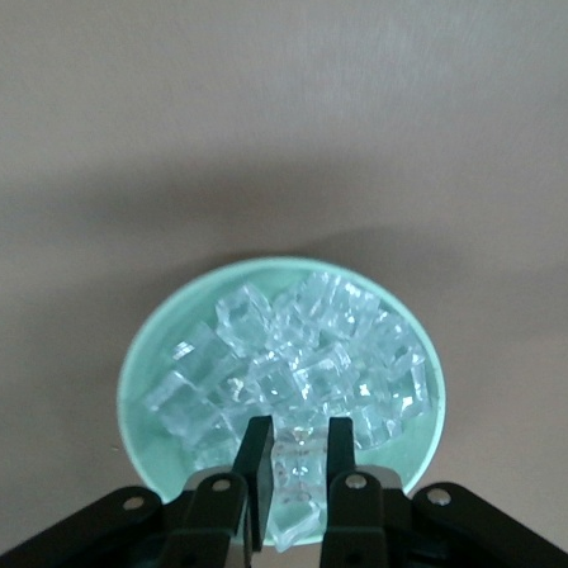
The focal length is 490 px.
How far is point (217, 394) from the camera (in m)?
0.209
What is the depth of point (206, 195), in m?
0.223
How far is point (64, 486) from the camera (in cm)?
26.3
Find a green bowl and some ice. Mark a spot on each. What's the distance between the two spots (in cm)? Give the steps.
Green bowl: pixel (156, 454), depth ≈ 20.9 cm
Ice: pixel (244, 311), depth ≈ 20.8 cm
Difference in the image plane ≈ 7.3 cm
Depth difference = 20.9 - 20.8 = 0.1 cm
Straight-line distance = √(difference in the image plane² + depth difference²) = √(7.3² + 0.1²) = 7.3 cm
